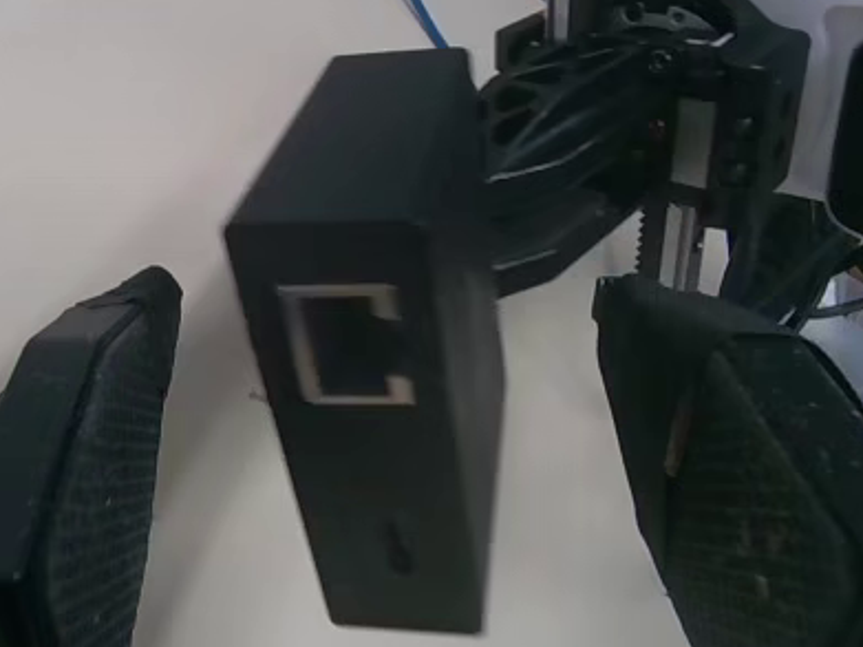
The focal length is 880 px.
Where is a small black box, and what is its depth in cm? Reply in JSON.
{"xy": [360, 237], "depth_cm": 7.9}
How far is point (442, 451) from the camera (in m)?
0.09
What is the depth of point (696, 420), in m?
0.08
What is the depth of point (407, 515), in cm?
9.3
